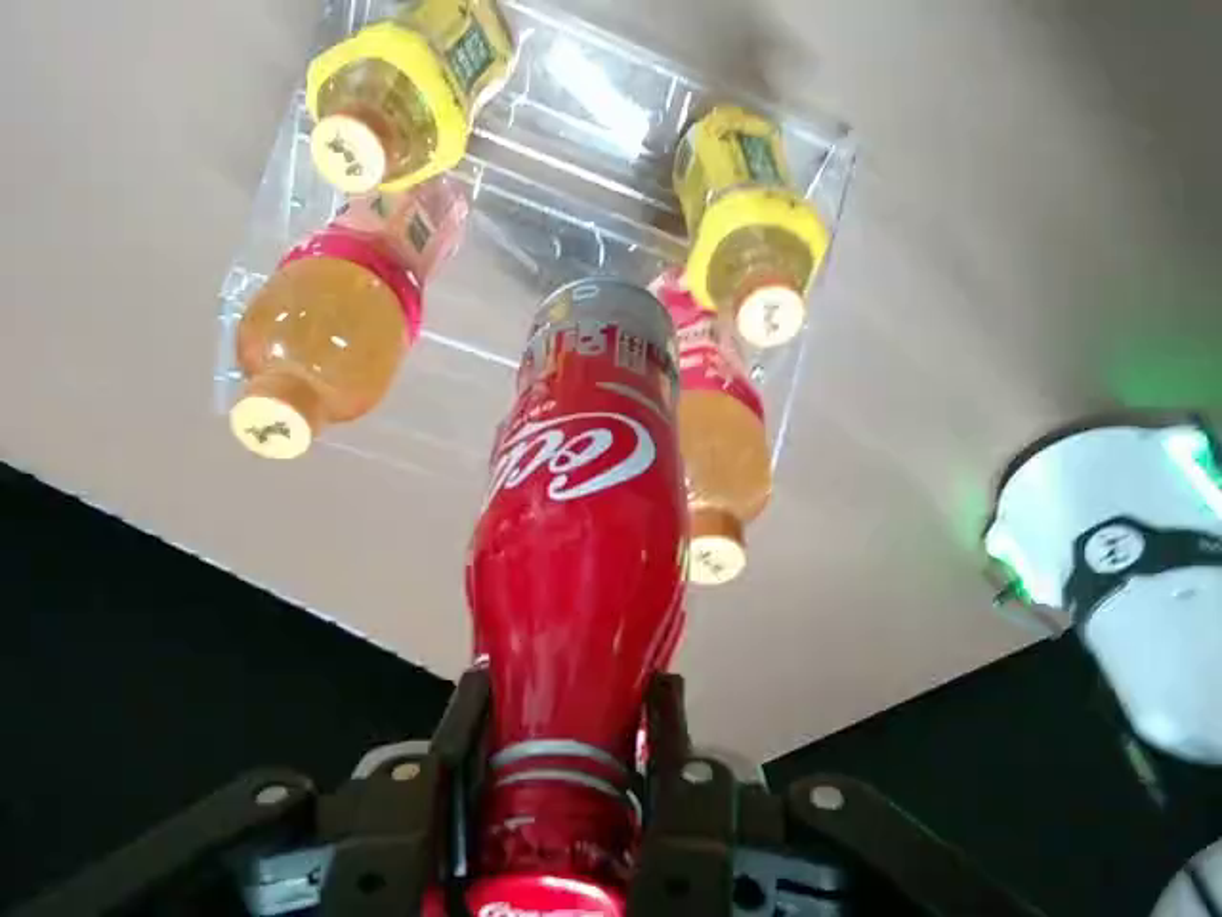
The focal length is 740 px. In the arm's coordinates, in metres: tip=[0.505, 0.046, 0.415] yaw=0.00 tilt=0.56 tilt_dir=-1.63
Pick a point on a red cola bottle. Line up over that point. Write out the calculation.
Red cola bottle: pixel (579, 545)
Spot straight below the gripper: (633, 138)
Offset right in the picture ≈ 0.002 m
Offset up in the picture ≈ 0.036 m (measured parallel to the ground, though from here the point appears below the landing spot)
Picture right, in the arm's axes = (cos(yaw), sin(yaw)) = (cos(0.00), sin(0.00)) = (1.000, 0.000)
Picture up, in the arm's axes = (-sin(yaw), cos(yaw)) = (0.000, 1.000)
Move = offset right × picture right + offset up × picture up = 0.002 × (1.000, 0.000) + 0.036 × (0.000, 1.000) = (0.002, 0.036) m
Target = tip + move = (0.505, 0.046) + (0.002, 0.036) = (0.507, 0.082) m
Distance to move = √(0.002² + 0.036²) = 0.036 m
Already lined up (within 0.02 m)? 0.036 ≥ 0.02, so no
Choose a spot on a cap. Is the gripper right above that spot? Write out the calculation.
Cap: pixel (718, 554)
Spot straight below the gripper: (633, 138)
Offset right in the picture ≈ 0.044 m
Offset up in the picture ≈ -0.082 m
Picture right, in the arm's axes = (cos(yaw), sin(yaw)) = (cos(0.00), sin(0.00)) = (1.000, 0.000)
Picture up, in the arm's axes = (-sin(yaw), cos(yaw)) = (0.000, 1.000)
Move = offset right × picture right + offset up × picture up = 0.044 × (1.000, 0.000) + (-0.082) × (0.000, 1.000) = (0.044, -0.082) m
Target = tip + move = (0.505, 0.046) + (0.044, -0.082) = (0.549, -0.036) m
Distance to move = √(0.044² + (-0.082)²) = 0.093 m
Lined up (within 0.02 m)? 0.093 ≥ 0.02, so no
